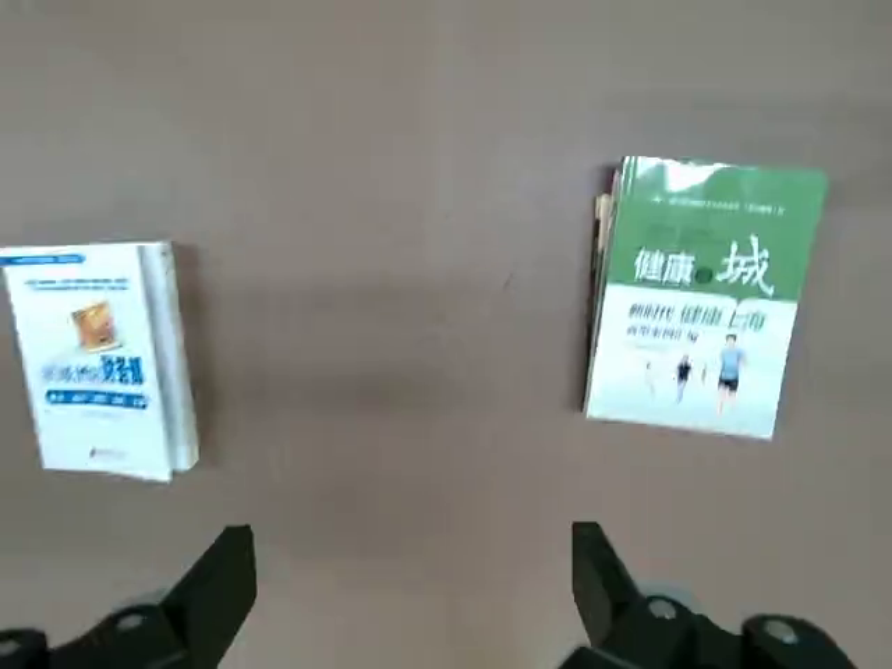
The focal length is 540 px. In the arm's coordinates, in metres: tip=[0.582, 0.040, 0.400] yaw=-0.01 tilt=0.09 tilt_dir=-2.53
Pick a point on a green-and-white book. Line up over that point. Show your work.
Green-and-white book: at (704, 296)
Going straight down, the gripper lands at: (468, 326)
Error right in the image ≈ 0.213 m
Error up in the image ≈ 0.034 m
Image right, in the arm's axes = (cos(yaw), sin(yaw)) = (cos(-0.01), sin(-0.01)) = (1.000, -0.010)
Image up, in the arm's axes = (-sin(yaw), cos(yaw)) = (0.010, 1.000)
Move = error right × image right + error up × image up = 0.213 × (1.000, -0.010) + 0.034 × (0.010, 1.000) = (0.213, 0.032) m
New position = tip + move = (0.582, 0.040) + (0.213, 0.032) = (0.795, 0.072) m
Length of the move = √(0.213² + 0.032²) = 0.215 m
Lined up before the move (within 0.02 m)? 0.215 ≥ 0.02, so no
